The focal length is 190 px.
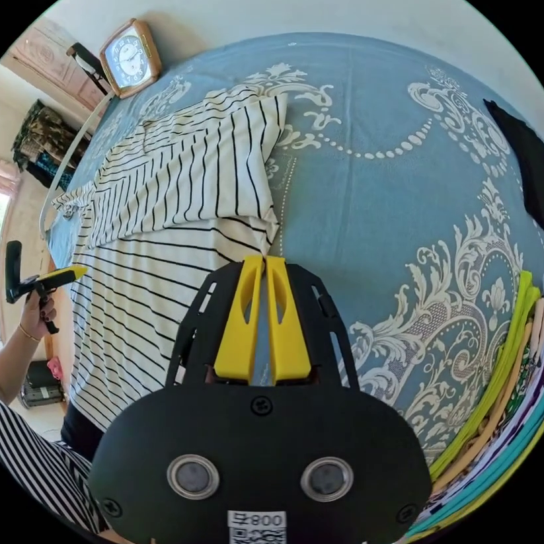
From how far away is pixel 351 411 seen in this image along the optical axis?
45mm

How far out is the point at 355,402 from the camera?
0.047m

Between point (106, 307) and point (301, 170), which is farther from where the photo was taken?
point (106, 307)

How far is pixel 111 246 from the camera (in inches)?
12.58

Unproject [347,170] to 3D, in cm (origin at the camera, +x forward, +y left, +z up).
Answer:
(22.0, -10.5, 13.6)

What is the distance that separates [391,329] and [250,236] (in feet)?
0.666

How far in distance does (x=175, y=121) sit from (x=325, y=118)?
35.8 centimetres

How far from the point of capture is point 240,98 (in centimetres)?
27.0

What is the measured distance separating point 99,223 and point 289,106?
1.732 ft

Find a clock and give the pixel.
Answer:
(130, 57)

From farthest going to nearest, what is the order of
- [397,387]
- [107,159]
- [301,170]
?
[107,159] → [301,170] → [397,387]

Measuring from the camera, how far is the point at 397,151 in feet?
0.665

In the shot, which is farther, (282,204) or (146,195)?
(146,195)

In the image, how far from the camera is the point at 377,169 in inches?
8.22

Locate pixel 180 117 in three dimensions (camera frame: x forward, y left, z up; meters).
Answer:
(0.324, 0.219, 0.378)

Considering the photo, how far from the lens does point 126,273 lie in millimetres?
293

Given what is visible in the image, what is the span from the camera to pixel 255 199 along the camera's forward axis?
0.723 feet

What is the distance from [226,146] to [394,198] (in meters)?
0.265
